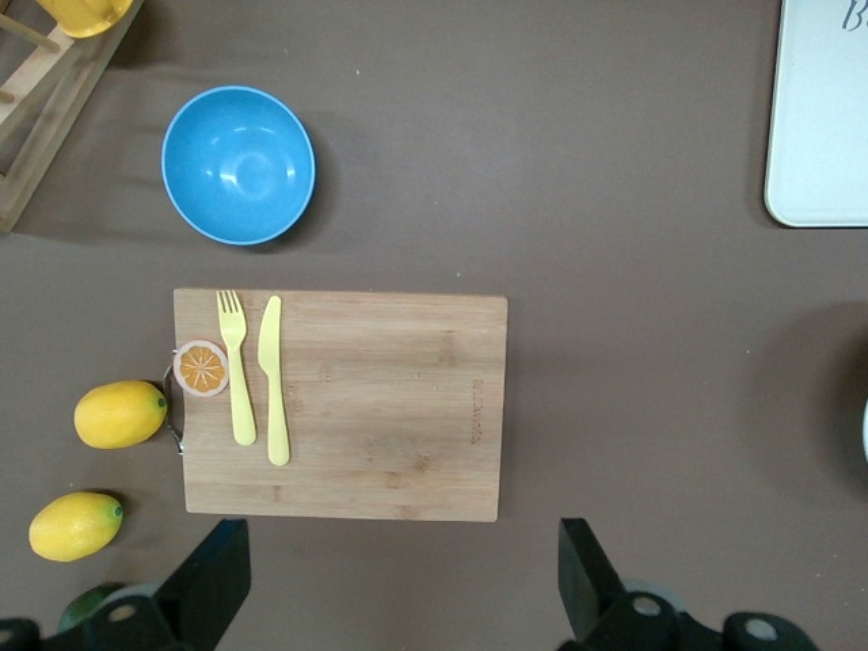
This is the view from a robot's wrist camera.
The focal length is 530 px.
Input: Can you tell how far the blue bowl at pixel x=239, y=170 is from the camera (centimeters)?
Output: 50 centimetres
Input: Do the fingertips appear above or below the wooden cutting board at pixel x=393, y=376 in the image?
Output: below
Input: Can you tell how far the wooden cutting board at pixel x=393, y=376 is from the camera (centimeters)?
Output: 53 centimetres
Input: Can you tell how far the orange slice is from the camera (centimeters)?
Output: 53 centimetres
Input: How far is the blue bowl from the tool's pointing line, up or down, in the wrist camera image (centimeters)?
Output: 19 centimetres up
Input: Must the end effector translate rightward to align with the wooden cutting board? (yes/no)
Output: no
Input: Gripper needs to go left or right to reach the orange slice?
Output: left
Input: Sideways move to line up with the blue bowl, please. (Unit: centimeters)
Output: 18 centimetres to the left
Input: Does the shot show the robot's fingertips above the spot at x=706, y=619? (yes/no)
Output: yes
